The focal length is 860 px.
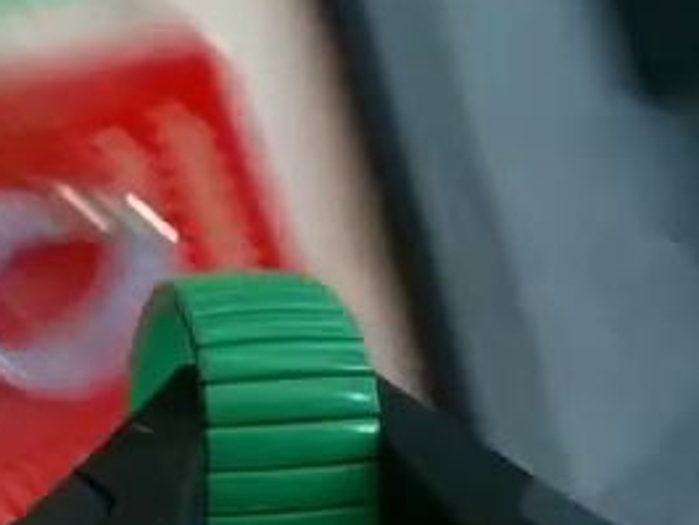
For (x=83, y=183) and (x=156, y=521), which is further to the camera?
(x=83, y=183)

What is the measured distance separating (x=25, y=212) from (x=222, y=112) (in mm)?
63

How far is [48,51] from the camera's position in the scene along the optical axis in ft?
0.88

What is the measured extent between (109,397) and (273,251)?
0.227 ft

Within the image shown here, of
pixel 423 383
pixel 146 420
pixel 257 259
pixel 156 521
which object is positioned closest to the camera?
pixel 156 521

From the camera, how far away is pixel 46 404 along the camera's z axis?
0.24 metres

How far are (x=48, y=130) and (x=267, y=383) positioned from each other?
0.578ft

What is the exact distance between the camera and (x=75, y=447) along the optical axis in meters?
0.25

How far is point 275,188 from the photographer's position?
337 mm

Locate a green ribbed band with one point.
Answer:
(273, 449)

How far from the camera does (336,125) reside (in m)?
0.37

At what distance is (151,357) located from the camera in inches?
4.35

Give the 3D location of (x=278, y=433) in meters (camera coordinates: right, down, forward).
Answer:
(-0.007, 0.017, 0.085)

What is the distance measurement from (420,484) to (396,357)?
0.972 ft

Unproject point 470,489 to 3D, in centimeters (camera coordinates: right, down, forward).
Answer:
(1.0, 1.9, 7.6)

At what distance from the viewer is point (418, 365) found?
380 mm

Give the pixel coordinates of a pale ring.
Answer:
[43,288]

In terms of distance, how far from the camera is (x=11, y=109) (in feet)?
0.68

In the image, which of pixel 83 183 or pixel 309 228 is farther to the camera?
pixel 309 228
